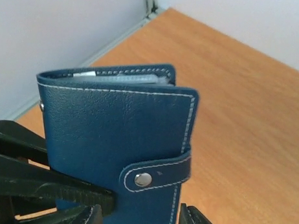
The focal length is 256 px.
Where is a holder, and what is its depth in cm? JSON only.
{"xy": [115, 137], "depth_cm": 13.2}
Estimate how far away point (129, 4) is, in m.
0.712
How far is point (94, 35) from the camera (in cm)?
68.7
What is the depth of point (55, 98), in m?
0.122
